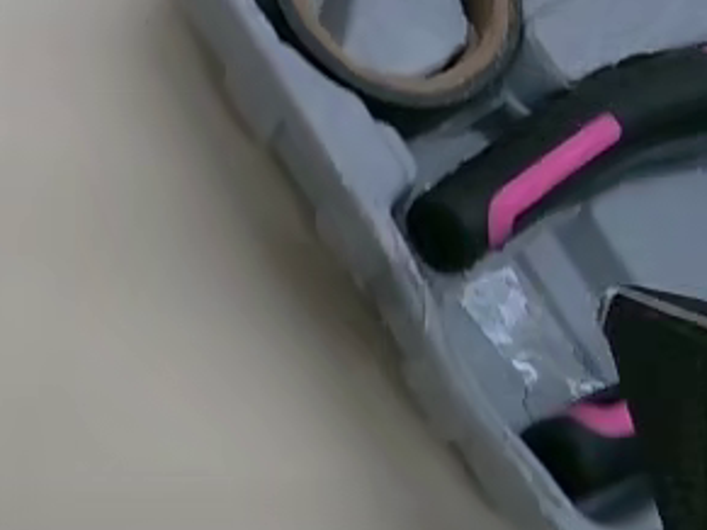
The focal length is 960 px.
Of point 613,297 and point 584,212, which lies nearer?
point 613,297

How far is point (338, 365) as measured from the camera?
0.484 ft

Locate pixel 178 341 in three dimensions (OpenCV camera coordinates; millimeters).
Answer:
(-27, 12, 142)

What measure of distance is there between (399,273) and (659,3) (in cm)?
7.7

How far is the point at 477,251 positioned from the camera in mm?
139

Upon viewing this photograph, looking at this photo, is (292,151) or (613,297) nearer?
(613,297)

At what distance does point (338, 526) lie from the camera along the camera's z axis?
0.139 metres

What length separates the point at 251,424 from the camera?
0.463ft

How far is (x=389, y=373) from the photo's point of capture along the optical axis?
0.490 feet

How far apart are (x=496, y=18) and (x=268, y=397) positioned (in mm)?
72

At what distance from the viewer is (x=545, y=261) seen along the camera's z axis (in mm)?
156

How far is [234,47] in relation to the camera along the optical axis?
147 millimetres

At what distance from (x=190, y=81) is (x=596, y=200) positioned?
0.069m

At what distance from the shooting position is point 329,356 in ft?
0.484

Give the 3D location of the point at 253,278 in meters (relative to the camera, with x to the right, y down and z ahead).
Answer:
(-0.016, 0.002, 0.149)

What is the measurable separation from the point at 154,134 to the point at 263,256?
2.7cm

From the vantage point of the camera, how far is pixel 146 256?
5.73 inches

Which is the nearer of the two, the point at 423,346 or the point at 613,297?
the point at 613,297

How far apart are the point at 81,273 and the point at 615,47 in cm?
9.8

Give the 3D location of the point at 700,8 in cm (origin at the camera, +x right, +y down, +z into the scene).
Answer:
(6.1, -4.6, 17.9)

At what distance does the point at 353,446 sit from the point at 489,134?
0.185 feet
